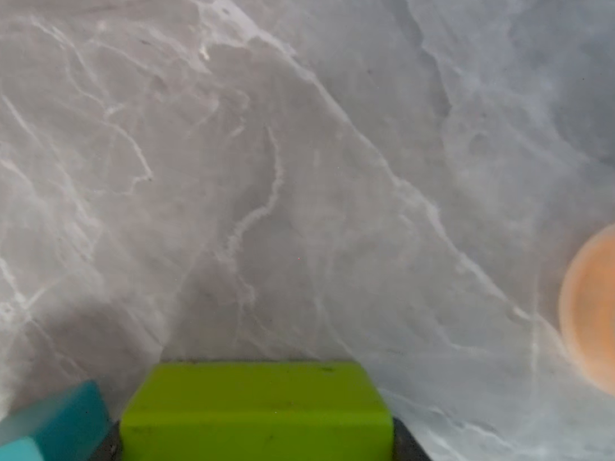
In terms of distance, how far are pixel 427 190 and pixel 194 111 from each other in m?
0.073

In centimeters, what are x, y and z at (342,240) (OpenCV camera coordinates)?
(0.9, 0.3, 11.5)

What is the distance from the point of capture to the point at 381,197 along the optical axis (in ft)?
0.381

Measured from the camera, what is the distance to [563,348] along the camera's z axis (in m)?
0.123

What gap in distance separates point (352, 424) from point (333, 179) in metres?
0.061

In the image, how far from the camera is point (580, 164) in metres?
0.122

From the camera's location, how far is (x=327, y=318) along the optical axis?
0.115 metres

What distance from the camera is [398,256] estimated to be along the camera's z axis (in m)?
0.117

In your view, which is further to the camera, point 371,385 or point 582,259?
point 582,259

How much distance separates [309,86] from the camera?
113 millimetres

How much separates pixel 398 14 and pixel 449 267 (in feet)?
0.235

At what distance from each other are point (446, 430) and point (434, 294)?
0.127 ft

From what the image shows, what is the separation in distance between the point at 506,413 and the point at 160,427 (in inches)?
3.94

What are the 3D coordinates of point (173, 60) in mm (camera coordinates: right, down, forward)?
(-40, -48, 108)

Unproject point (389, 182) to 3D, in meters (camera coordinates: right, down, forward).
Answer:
(0.024, -0.013, 0.116)

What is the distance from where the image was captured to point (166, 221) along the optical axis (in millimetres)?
109

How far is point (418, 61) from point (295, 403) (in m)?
0.096

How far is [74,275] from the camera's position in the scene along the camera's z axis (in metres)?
0.106

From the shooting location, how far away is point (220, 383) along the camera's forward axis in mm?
98

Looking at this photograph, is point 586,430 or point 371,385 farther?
point 586,430
